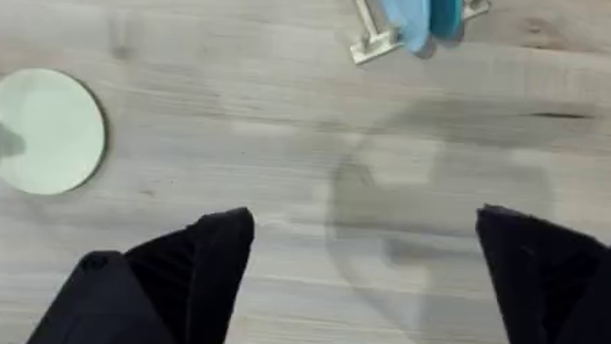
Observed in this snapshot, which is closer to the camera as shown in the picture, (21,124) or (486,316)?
(486,316)

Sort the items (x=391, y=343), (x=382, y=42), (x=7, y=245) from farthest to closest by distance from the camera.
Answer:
(x=7, y=245) → (x=391, y=343) → (x=382, y=42)

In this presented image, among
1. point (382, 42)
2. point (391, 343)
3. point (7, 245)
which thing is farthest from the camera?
point (7, 245)

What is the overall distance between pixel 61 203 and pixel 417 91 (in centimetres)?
35.0

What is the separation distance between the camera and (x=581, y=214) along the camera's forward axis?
0.435 meters

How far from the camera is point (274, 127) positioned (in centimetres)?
46.7

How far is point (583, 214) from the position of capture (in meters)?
0.435

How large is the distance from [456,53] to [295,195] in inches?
7.76

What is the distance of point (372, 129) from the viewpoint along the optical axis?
17.92 inches

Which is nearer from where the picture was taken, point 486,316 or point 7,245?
point 486,316

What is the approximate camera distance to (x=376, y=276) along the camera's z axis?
463 millimetres

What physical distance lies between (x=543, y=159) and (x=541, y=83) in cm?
7.0

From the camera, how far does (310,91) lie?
0.460m

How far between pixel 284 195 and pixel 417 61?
17.3 cm

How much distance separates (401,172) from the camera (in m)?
0.454

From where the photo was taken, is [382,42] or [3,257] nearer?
[382,42]

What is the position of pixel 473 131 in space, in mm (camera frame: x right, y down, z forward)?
(154, -38, 444)

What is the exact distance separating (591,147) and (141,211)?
0.423 meters

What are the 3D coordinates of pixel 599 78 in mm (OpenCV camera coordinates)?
(266, -86, 426)

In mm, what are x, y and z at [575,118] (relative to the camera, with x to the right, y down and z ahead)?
(246, -49, 431)

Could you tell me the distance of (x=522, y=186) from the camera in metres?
0.441

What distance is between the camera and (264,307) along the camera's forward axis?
0.480 metres

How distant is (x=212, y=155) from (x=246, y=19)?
128 mm
